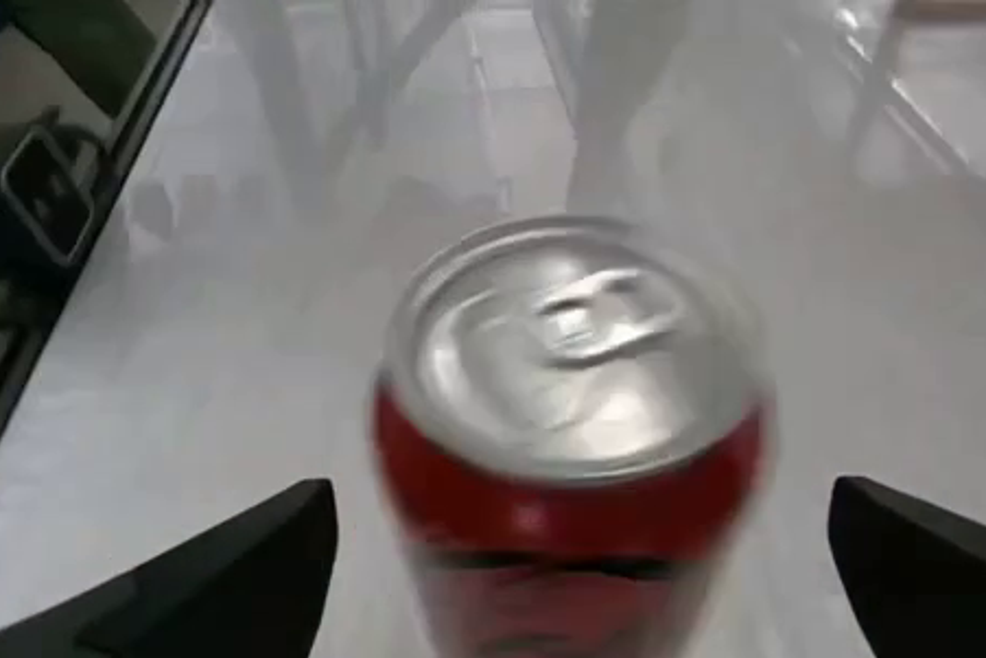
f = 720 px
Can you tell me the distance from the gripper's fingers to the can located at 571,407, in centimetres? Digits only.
1.9
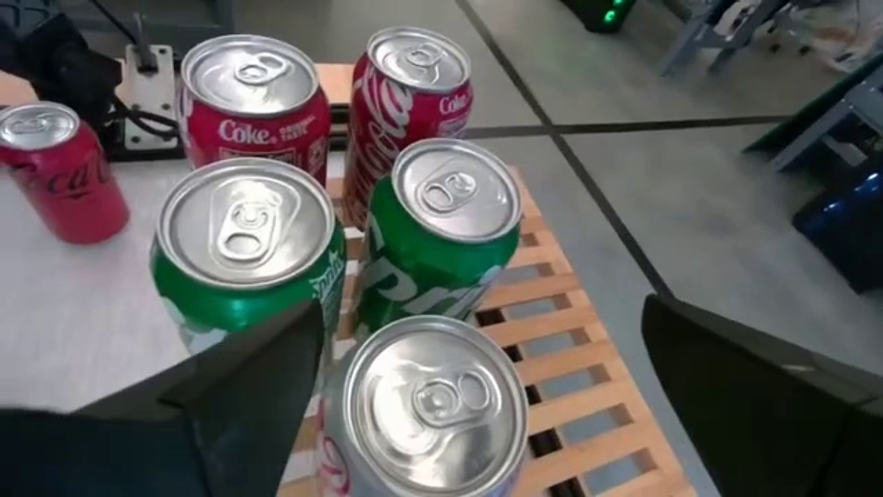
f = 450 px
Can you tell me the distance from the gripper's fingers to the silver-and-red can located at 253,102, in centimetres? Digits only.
13.5
